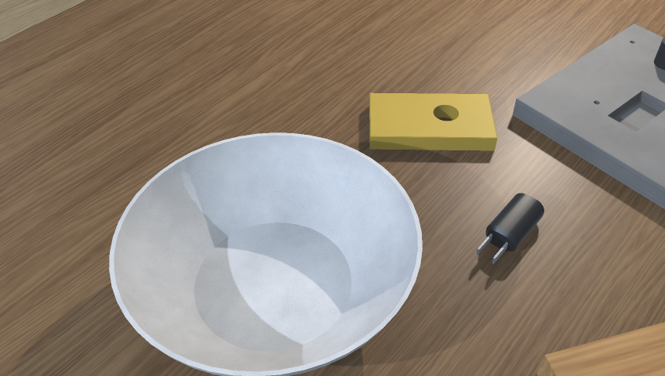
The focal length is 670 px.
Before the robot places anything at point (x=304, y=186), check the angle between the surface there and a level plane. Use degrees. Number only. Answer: 46
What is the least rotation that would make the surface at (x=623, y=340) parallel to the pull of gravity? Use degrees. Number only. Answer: 90
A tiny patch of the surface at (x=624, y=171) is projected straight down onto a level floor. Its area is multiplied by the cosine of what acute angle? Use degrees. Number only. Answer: 90
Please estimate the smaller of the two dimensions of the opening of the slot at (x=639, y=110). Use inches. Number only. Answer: 1.1
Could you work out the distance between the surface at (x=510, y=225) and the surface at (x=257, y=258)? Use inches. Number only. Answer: 7.1
